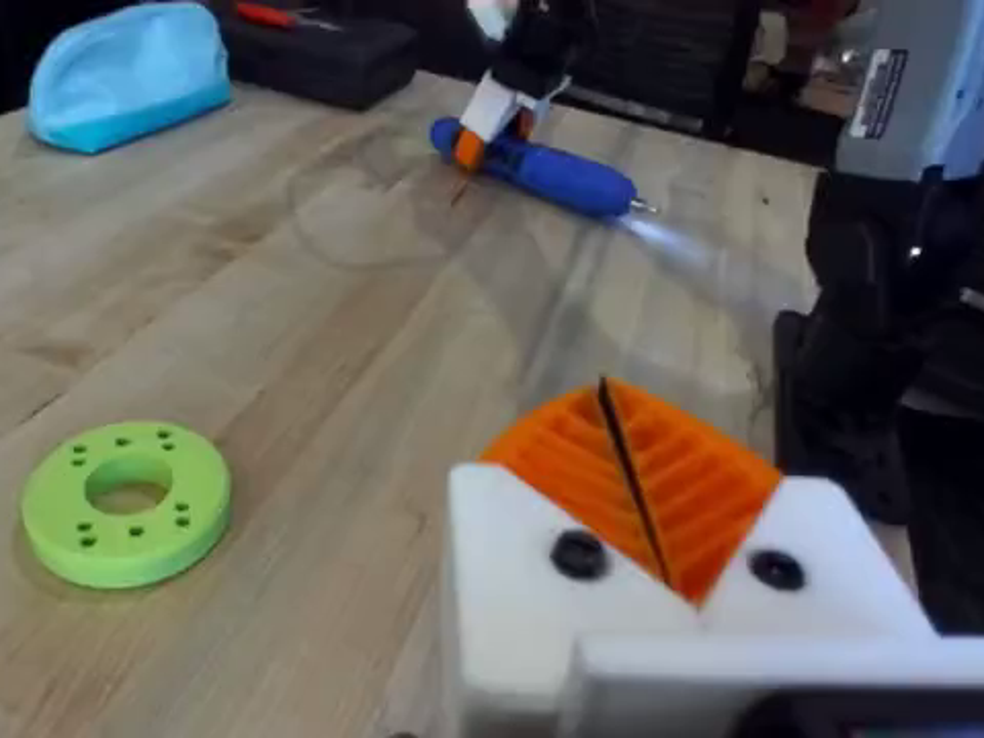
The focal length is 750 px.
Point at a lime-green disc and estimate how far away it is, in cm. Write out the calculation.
Position in the image: (111, 552)
Endpoints: (21, 505), (228, 505)
Apparent span = 228 - 21 = 207 px
Actual span ≈ 8.7 cm
Depth = focal length · actual span / apparent span = 750 · 8.7 / 207 = 31.5 cm
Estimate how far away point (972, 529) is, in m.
1.434
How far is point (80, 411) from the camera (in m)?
0.398
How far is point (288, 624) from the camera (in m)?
0.314
